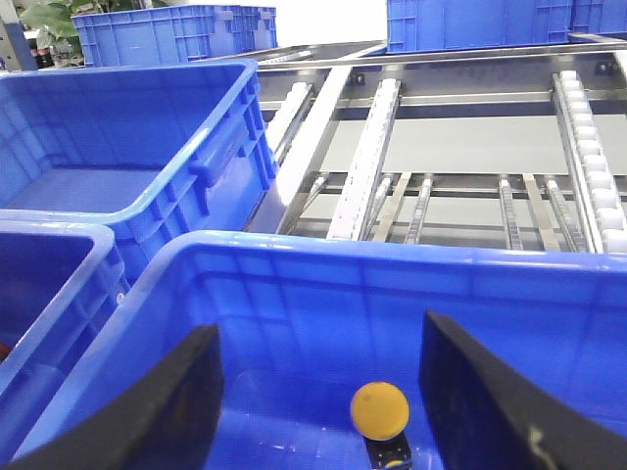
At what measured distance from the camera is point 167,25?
1419mm

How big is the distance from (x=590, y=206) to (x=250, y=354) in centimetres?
41.3

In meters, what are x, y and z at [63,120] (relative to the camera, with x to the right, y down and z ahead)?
(-0.384, -0.160, 0.757)

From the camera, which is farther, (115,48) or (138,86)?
(115,48)

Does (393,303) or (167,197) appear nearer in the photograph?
(393,303)

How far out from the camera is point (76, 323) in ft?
1.108

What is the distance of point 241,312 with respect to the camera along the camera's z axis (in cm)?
39.5

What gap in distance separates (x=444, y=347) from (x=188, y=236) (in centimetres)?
28.8

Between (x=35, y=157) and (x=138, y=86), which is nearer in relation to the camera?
(x=138, y=86)

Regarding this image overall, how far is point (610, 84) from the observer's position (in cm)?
86.3

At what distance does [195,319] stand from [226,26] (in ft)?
4.587

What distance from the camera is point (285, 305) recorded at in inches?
14.67

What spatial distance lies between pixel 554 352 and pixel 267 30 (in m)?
1.839

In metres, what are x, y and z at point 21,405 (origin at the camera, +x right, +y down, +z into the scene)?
(-0.171, 0.108, 0.287)

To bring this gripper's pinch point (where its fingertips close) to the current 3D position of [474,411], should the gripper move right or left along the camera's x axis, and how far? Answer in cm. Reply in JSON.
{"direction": "right", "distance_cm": 2.5}

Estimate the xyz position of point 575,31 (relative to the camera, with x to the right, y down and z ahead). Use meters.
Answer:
(0.752, -0.545, 1.378)

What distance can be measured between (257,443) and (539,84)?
807 millimetres

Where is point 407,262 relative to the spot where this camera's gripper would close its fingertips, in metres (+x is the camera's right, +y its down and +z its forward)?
(0.059, -0.007, 0.192)

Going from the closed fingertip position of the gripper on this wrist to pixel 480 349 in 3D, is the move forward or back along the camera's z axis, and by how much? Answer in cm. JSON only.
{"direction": "back", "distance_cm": 2.1}

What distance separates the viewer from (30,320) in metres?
0.485

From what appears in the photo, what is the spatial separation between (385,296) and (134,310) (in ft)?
0.547

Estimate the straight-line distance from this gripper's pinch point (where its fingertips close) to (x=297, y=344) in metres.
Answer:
0.295

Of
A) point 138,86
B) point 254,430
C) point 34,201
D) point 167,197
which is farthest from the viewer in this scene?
point 34,201

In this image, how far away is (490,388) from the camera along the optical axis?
80 millimetres

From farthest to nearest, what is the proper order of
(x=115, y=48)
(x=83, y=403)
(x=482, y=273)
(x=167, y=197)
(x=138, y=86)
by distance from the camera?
(x=115, y=48) → (x=138, y=86) → (x=167, y=197) → (x=482, y=273) → (x=83, y=403)

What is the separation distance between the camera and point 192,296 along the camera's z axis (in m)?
0.368

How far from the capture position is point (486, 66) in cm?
90.3
